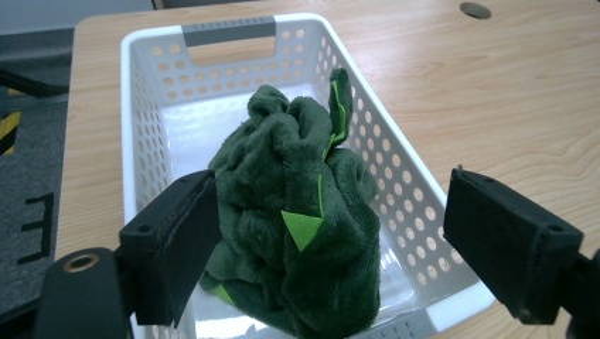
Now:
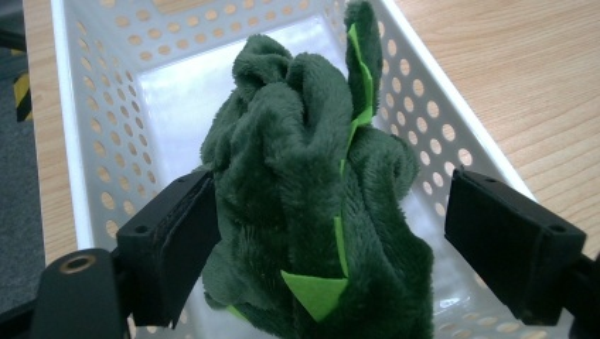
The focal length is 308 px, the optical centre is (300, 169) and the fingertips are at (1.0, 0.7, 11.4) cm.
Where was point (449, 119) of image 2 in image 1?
[396, 150]
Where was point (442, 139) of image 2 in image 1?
[392, 166]
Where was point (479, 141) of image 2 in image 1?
[415, 165]
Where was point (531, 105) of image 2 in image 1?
[462, 161]
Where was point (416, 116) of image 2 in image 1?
[376, 152]
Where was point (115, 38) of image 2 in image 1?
[154, 78]
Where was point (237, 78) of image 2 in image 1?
[250, 110]
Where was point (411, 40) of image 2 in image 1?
[373, 98]
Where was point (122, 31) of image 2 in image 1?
[160, 74]
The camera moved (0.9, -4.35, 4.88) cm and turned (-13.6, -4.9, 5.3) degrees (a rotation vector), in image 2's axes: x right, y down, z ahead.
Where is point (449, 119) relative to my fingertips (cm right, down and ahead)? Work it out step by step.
Same point in image 1: (396, 150)
Lens distortion: small
Corrected for the turn = (396, 150) rotated by (13.6, 4.9, -5.3) degrees = (425, 61)
Disparity in y = 61 - 119 = -58 px
Pixels from centre = 61 - 169 = -108 px
Depth = (focal length × move down - pixels from centre × move ahead) / disparity = (308 × (-4.35) - (-108) × 4.88) / (-58) = (-1339.8 - (-527.04)) / (-58) = -812.76 / (-58) = 14.0 cm
Right of the camera = (x - centre x) × depth / focal length = (449 - 300) × 14.0 / 308 = 6.8 cm
Down from the camera = (y - centre y) × depth / focal length = (119 - 169) × 14.0 / 308 = -2.3 cm
Offset = (right, down, depth) - fingertips = (6.8, -2.3, 14.0) - (1.0, 0.7, 11.4) = (5.8, -3.0, 2.6) cm
Between the fingers? no
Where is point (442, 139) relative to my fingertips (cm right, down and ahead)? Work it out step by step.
Same point in image 1: (392, 166)
Lens distortion: small
Corrected for the turn = (392, 166) rotated by (13.6, 4.9, -5.3) degrees = (421, 80)
Disparity in y = 80 - 139 = -59 px
Pixels from centre = 80 - 169 = -89 px
Depth = (focal length × move down - pixels from centre × move ahead) / disparity = (308 × (-4.35) - (-89) × 4.88) / (-59) = (-1339.8 - (-434.32)) / (-59) = -905.48 / (-59) = 15.3 cm
Right of the camera = (x - centre x) × depth / focal length = (442 - 300) × 15.3 / 308 = 7.1 cm
Down from the camera = (y - centre y) × depth / focal length = (139 - 169) × 15.3 / 308 = -1.5 cm
Offset = (right, down, depth) - fingertips = (7.1, -1.5, 15.3) - (1.0, 0.7, 11.4) = (6.1, -2.2, 3.9) cm
Between the fingers? no
